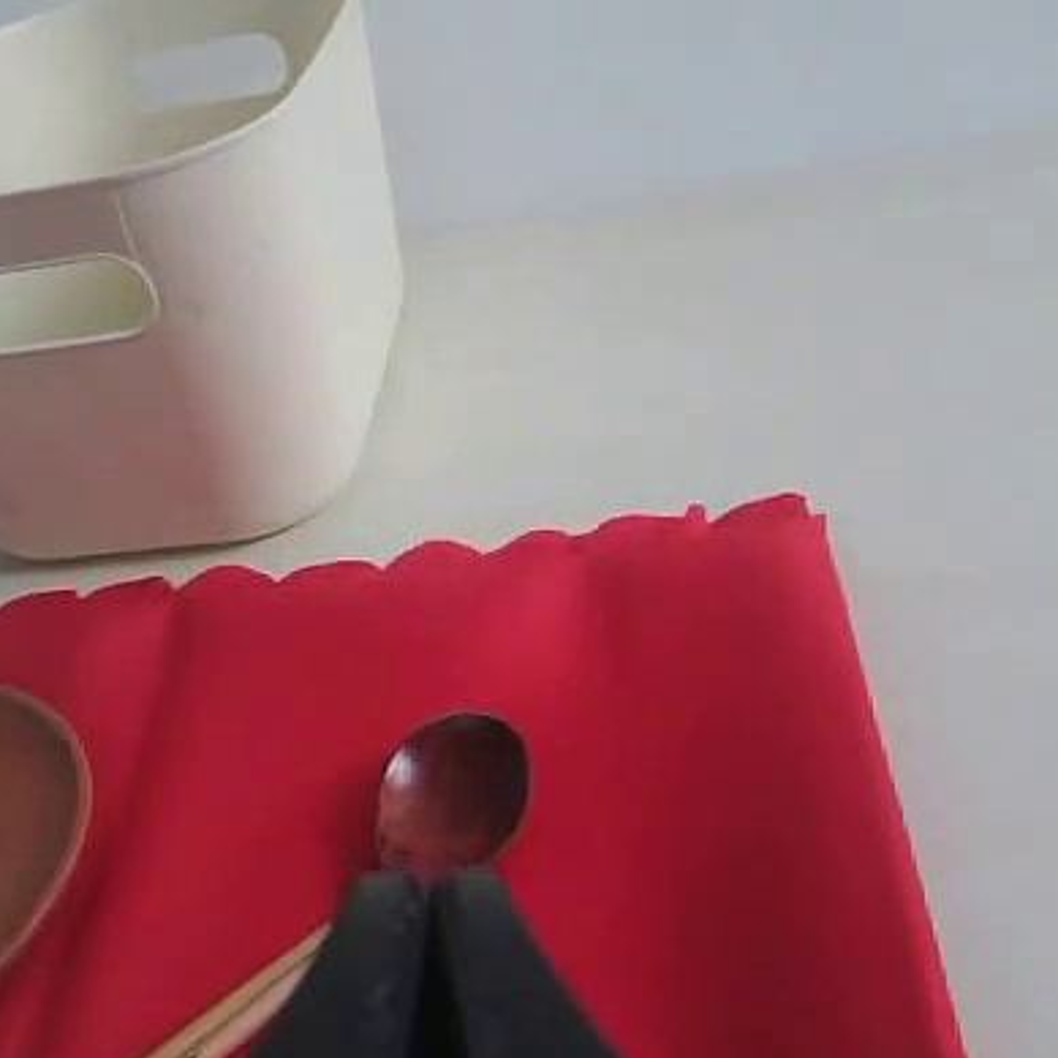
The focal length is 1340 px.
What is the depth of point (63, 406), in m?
0.45
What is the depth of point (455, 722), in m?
0.36
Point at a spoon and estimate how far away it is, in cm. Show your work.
Location: (452, 800)
Edges: (379, 795), (529, 795)
Size in the image = 529 - 379 = 150 px
Real size ≈ 3.9 cm
Distance = focal length · real size / size in the image = 1340 · 3.9 / 150 = 34.8 cm
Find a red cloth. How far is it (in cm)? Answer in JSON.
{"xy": [711, 868], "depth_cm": 32.1}
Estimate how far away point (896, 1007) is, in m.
0.28
